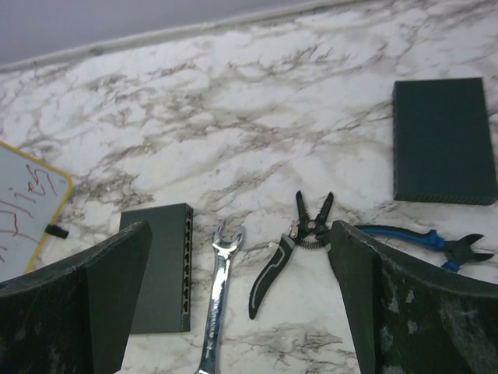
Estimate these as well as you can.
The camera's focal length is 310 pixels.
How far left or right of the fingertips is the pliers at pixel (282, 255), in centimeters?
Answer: 4.3 right
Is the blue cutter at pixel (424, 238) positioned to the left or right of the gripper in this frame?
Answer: right
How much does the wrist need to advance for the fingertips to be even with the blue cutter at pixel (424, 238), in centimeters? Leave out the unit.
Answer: 8.5
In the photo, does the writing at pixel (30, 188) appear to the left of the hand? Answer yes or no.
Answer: Yes.
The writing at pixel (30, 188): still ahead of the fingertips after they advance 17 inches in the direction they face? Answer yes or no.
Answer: No.
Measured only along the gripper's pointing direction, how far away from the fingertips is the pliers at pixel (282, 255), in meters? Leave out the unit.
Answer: 0.092
